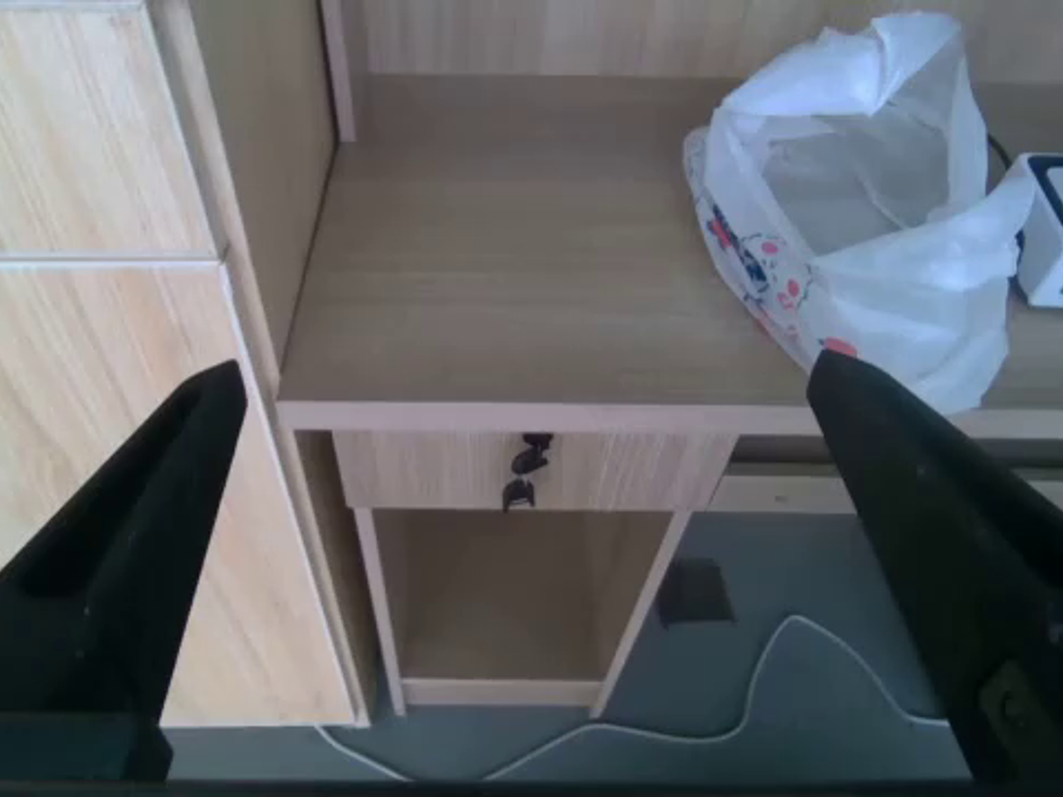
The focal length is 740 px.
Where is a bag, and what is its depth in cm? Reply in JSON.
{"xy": [886, 268], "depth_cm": 44.2}
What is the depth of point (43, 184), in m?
0.363
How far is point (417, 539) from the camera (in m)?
1.003
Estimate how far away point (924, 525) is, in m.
0.097
